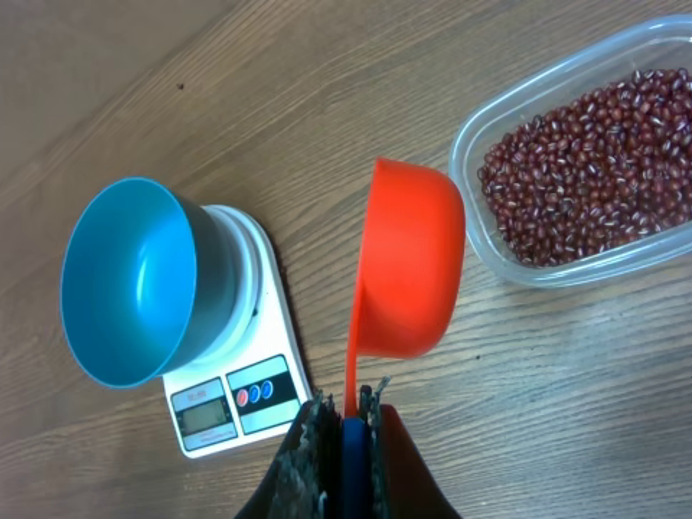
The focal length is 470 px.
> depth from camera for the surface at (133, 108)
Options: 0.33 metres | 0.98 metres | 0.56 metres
0.56 metres
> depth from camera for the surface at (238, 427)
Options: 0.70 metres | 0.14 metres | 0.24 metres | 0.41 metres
0.41 metres
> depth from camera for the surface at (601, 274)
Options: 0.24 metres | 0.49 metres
0.24 metres
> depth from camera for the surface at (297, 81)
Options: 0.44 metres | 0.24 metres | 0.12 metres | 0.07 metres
0.44 metres
